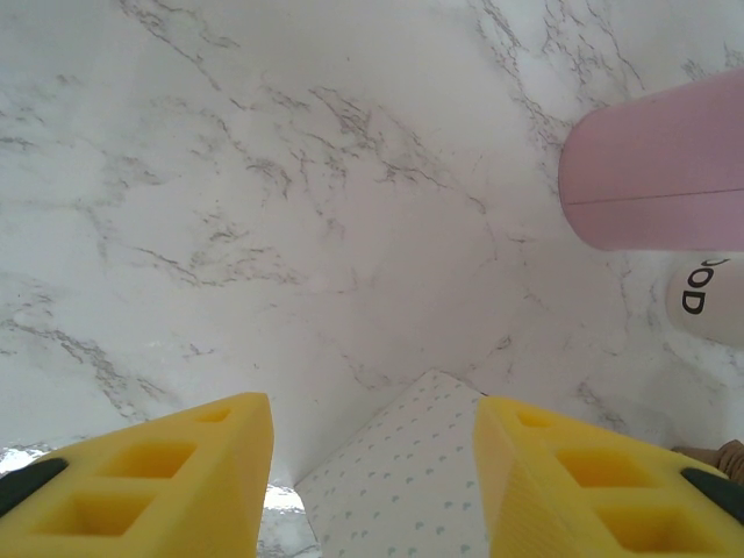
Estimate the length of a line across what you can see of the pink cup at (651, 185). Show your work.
Real size ≈ 9.5 cm
Opposite edges: (651, 95), (651, 249)
Apparent size = 249 - 95 = 154 px
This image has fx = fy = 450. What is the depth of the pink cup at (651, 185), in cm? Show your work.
Distance = focal length * real size / apparent size = 450 * 9.5 / 154 = 27.8 cm
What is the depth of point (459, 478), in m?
0.186
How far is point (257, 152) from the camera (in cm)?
24.0
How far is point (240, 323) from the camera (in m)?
0.244
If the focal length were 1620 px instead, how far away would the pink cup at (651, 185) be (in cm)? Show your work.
Distance = focal length * real size / apparent size = 1620 * 9.5 / 154 = 99.9 cm
